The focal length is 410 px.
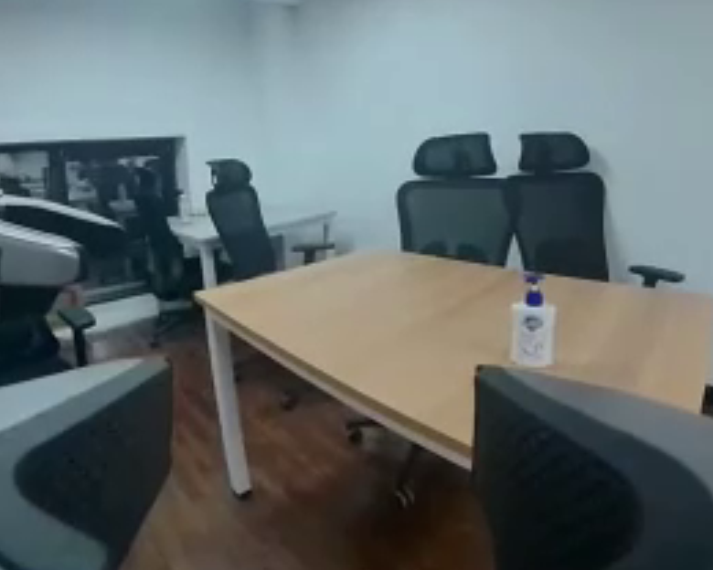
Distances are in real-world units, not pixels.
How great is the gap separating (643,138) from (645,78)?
0.751 ft

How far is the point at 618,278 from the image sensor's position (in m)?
1.588

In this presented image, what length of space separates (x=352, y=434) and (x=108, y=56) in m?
2.414

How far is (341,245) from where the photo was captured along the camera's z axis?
2.717 metres

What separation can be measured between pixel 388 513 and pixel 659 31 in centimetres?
187.3

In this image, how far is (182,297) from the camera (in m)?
2.266

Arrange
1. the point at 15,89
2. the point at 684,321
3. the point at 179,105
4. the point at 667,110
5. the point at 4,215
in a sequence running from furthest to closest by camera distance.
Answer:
the point at 179,105 → the point at 15,89 → the point at 667,110 → the point at 684,321 → the point at 4,215

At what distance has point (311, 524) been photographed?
3.951ft

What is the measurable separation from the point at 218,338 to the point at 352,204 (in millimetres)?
1661

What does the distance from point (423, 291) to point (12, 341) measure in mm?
1300

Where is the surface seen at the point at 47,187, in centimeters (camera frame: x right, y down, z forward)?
(-178.2, -48.1, 200.1)

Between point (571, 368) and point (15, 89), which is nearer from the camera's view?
point (571, 368)

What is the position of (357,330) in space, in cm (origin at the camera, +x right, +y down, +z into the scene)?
(0.3, 9.5, 88.2)

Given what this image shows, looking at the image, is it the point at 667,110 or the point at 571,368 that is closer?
the point at 571,368

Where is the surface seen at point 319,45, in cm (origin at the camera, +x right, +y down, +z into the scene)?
(-22.9, -152.7, 235.7)

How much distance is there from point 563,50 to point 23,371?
2293 mm

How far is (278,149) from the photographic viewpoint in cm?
294.0

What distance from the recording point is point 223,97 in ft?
8.247

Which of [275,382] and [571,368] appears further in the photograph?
[275,382]

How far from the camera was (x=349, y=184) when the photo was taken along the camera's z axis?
8.245ft

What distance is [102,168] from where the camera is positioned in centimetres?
216.7

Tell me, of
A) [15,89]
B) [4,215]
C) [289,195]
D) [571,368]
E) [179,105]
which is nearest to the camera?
[4,215]

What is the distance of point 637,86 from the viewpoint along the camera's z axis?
1290 mm
